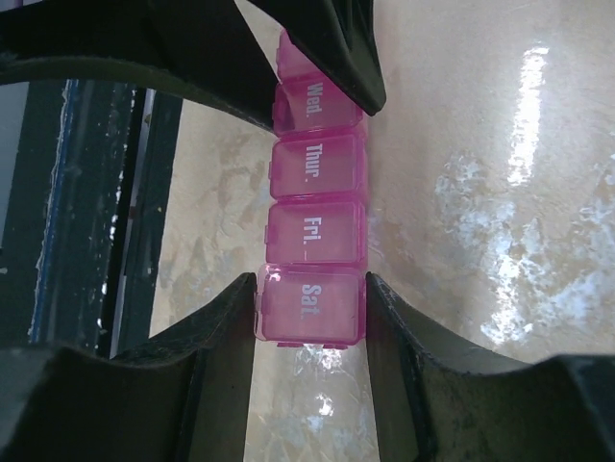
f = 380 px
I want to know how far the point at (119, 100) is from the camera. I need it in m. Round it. 0.27 m
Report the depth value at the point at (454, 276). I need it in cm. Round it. 19 cm
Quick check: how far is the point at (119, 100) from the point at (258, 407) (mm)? 235 mm
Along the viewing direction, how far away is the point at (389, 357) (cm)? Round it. 10 cm
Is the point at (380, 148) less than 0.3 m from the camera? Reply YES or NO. YES
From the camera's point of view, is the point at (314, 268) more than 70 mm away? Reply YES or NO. YES
